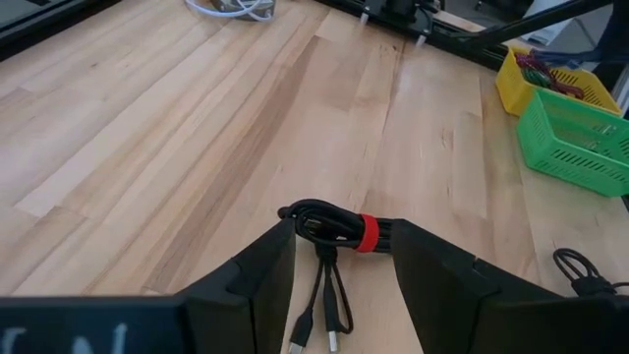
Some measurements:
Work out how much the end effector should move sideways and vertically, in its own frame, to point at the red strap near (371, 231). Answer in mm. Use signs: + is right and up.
(+33, -69)

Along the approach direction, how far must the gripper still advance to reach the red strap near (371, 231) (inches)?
5.0

